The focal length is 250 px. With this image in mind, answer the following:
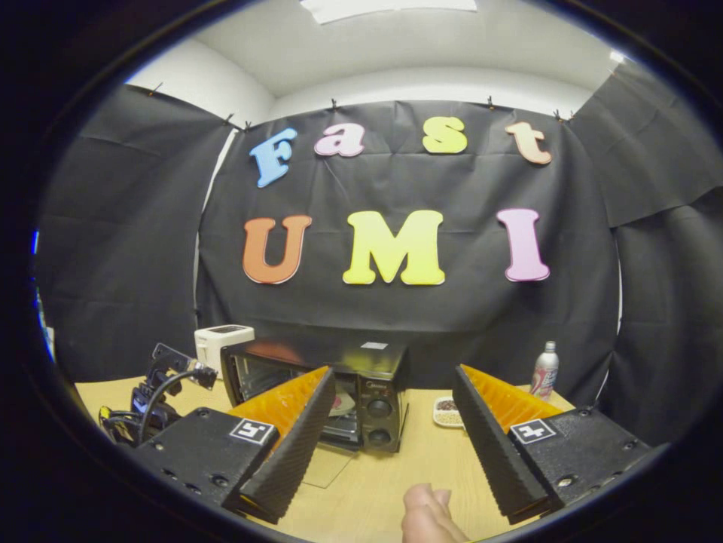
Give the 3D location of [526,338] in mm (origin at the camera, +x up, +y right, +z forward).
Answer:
(-262, 553, 651)

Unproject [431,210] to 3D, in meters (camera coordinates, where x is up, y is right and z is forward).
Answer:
(0.243, 0.242, 0.795)

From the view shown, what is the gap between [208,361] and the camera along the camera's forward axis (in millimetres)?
617

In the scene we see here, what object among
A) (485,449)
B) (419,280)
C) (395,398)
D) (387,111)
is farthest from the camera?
(387,111)

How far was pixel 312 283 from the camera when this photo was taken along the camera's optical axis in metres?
0.87

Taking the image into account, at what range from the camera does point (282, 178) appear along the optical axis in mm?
953

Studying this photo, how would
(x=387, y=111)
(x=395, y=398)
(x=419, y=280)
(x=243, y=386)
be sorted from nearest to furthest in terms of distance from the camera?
1. (x=395, y=398)
2. (x=243, y=386)
3. (x=419, y=280)
4. (x=387, y=111)

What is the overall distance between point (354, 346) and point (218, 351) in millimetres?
468

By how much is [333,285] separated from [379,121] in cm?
84.6

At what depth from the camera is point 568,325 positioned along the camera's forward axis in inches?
23.55

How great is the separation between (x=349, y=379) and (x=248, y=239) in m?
0.84

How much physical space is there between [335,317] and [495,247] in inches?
24.27

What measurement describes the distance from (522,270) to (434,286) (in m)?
0.32

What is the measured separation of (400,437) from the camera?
0.33 m

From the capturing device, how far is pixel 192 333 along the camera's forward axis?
93.4 cm

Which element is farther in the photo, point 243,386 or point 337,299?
point 337,299

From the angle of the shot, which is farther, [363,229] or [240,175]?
[240,175]

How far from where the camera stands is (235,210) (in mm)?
978

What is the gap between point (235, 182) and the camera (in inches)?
39.06

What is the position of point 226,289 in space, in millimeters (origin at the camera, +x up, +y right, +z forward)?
(-88, -604, 951)

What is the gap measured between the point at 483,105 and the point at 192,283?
1708 millimetres

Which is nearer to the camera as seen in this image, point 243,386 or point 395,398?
point 395,398

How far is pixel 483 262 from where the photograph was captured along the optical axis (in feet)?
2.38
